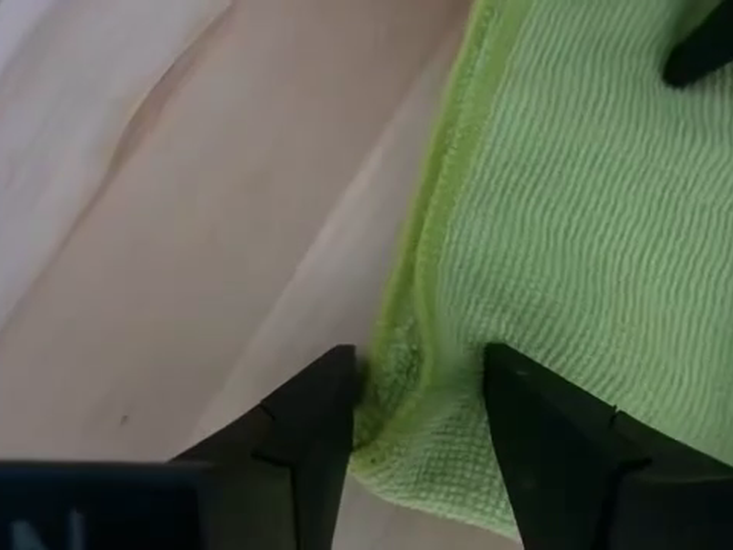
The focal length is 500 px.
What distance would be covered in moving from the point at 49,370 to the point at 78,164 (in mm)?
43

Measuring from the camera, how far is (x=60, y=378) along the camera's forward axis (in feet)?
0.328

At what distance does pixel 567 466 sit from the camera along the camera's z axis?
0.227 ft

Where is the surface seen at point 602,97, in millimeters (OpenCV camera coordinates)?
(54, -41, 113)

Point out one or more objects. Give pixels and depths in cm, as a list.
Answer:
- hem (419, 405): 10.2 cm

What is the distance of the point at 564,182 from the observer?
0.110 metres

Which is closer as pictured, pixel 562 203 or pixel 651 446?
pixel 651 446

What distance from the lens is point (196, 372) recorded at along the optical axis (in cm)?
10.1

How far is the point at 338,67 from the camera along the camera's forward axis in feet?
0.352

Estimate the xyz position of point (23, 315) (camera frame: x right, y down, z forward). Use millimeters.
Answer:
(-70, 8, 101)

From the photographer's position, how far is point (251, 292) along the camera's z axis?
0.103m

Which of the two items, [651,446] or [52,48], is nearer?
[651,446]

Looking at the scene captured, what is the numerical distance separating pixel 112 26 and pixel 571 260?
112mm

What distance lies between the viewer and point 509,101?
112mm

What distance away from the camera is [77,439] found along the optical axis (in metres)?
0.099

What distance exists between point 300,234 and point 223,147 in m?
0.025

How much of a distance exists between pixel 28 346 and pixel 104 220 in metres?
0.030
